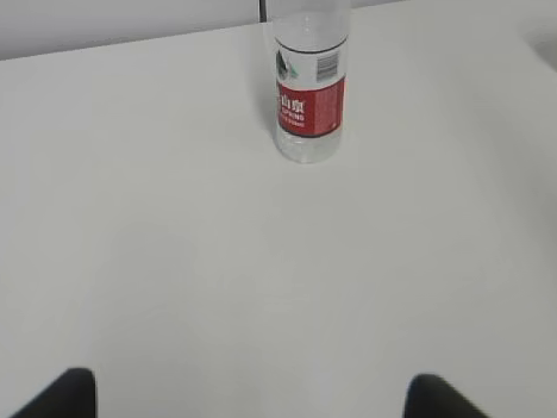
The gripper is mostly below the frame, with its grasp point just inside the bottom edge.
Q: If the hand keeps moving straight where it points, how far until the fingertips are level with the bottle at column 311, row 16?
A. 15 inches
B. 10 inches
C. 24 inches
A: A
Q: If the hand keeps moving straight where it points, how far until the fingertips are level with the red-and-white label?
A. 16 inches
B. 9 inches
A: A
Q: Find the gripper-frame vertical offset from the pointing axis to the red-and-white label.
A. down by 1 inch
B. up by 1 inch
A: B
